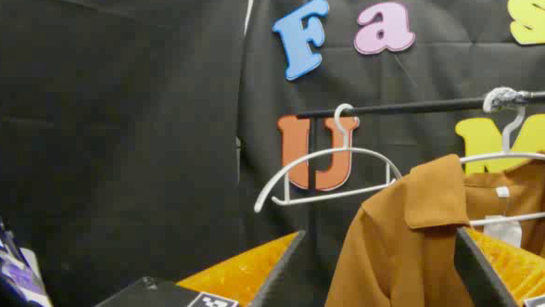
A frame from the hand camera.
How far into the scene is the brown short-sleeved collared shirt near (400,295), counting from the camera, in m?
about 0.310 m
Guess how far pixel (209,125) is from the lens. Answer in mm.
about 1132 mm
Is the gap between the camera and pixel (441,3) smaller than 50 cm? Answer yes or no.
no
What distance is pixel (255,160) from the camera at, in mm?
about 1203 mm
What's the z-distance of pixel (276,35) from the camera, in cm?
about 120.9 cm
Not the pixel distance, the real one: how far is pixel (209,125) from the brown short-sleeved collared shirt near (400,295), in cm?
about 96.3 cm
